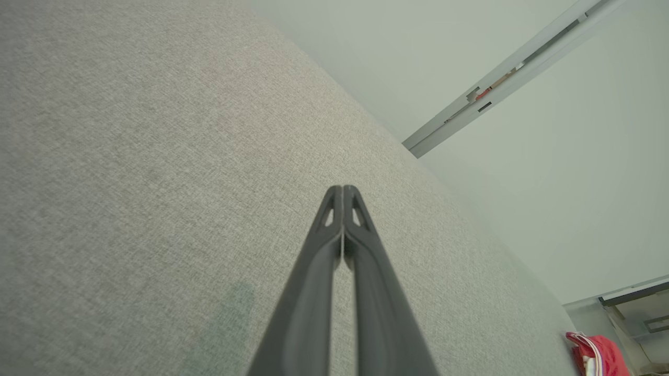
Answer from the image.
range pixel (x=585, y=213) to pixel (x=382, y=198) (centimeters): 85.3
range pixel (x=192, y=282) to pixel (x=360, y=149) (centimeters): 23.5
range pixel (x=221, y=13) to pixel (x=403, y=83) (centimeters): 48.3
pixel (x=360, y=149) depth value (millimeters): 322
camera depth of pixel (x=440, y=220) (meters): 0.352
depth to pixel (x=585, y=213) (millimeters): 751
